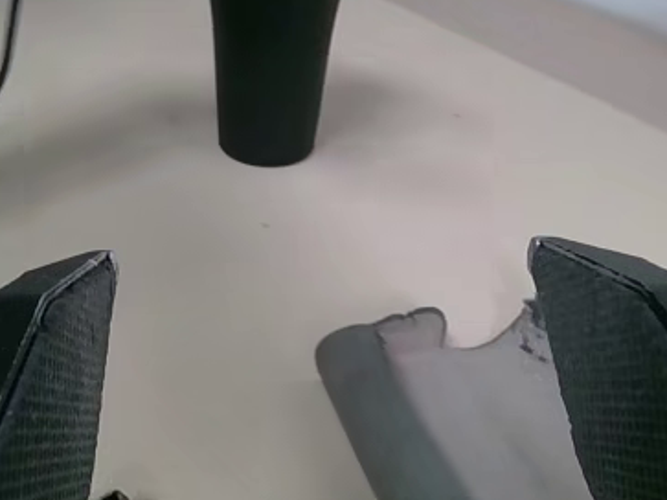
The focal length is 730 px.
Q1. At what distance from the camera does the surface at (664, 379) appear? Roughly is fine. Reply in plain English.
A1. Measured from the camera, the surface at (664, 379) is 7cm away.

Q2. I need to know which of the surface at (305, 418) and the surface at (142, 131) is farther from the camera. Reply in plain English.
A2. Between the surface at (142, 131) and the surface at (305, 418), the one that lies farther from the camera is the surface at (142, 131).

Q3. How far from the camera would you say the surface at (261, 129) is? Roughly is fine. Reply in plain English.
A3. The picture puts the surface at (261, 129) at a depth of 41cm.

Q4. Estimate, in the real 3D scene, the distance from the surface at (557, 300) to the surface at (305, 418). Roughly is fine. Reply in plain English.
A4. Taking depth into account, the surface at (557, 300) and the surface at (305, 418) are 18cm apart.

